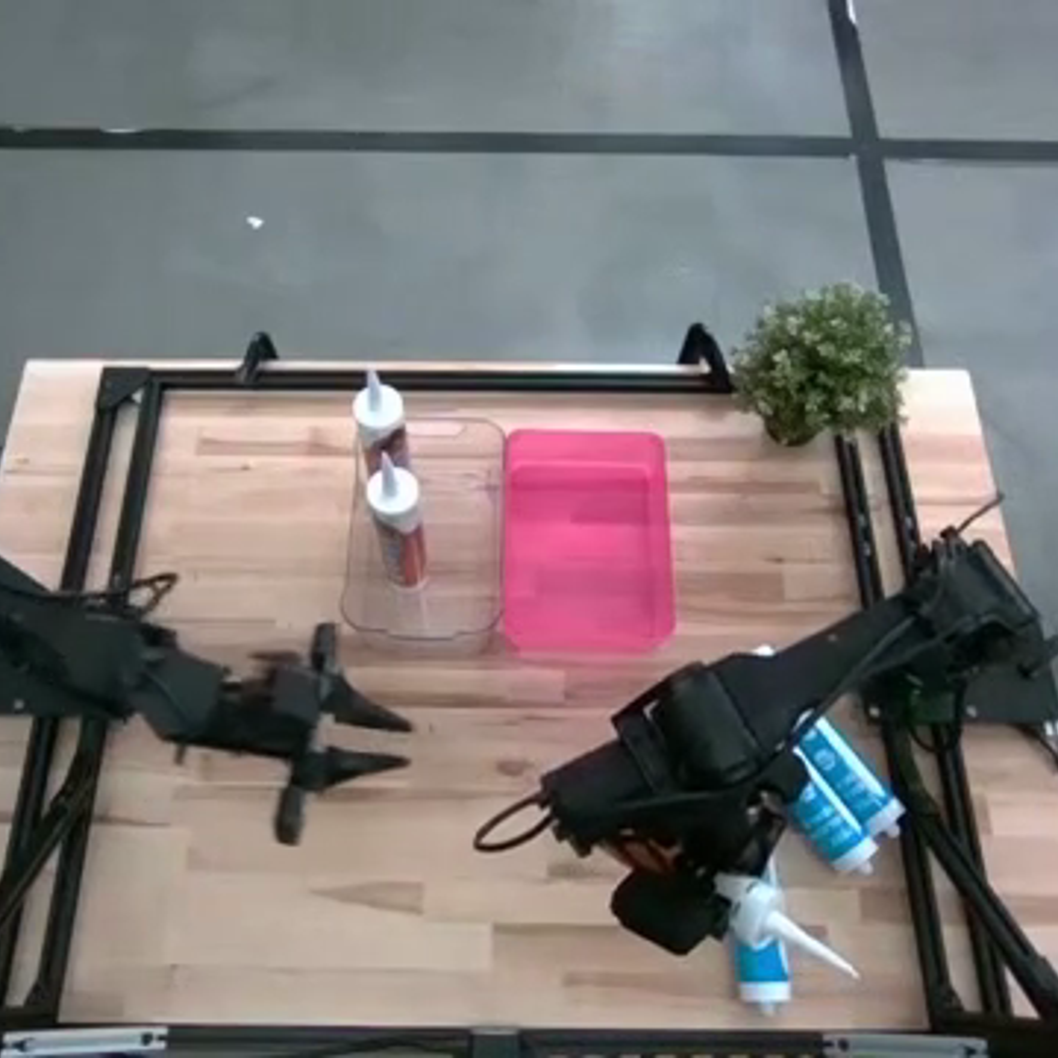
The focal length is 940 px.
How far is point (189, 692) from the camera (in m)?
0.680
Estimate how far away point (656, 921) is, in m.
0.644
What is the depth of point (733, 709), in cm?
57.0
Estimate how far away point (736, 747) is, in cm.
56.0
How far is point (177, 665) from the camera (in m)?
0.686
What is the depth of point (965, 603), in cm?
60.8
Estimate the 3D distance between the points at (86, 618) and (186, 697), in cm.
13.3
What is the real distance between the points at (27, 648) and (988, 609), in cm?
80.4
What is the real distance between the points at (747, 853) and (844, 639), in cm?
22.7
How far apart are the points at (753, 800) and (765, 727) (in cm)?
18.5
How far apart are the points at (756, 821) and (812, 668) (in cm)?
15.5
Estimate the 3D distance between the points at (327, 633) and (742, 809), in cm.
35.8
